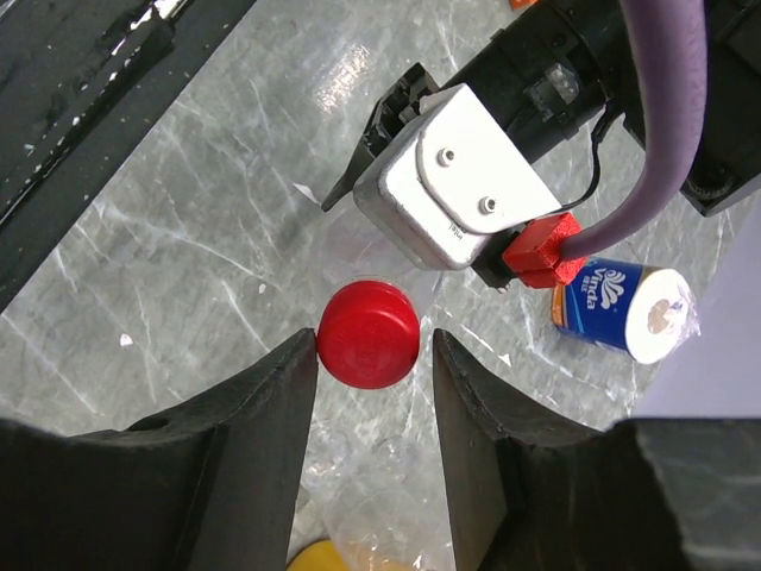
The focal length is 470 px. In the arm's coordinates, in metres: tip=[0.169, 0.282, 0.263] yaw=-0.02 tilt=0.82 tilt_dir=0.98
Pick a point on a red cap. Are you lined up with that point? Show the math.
Red cap: pixel (369, 333)
Spot straight below the gripper: (372, 341)
Gap right in the picture ≈ -0.003 m
Gap up in the picture ≈ 0.005 m
Picture right, in the arm's axes = (cos(yaw), sin(yaw)) = (cos(-0.02), sin(-0.02)) = (1.000, -0.020)
Picture up, in the arm's axes = (-sin(yaw), cos(yaw)) = (0.020, 1.000)
Move = gap right × picture right + gap up × picture up = -0.003 × (1.000, -0.020) + 0.005 × (0.020, 1.000) = (-0.003, 0.005) m
New position = tip + move = (0.169, 0.282) + (-0.003, 0.005) = (0.166, 0.287) m
Distance to move = √((-0.003)² + 0.005²) = 0.006 m
Lined up (within 0.02 m)? 0.006 < 0.02, so yes
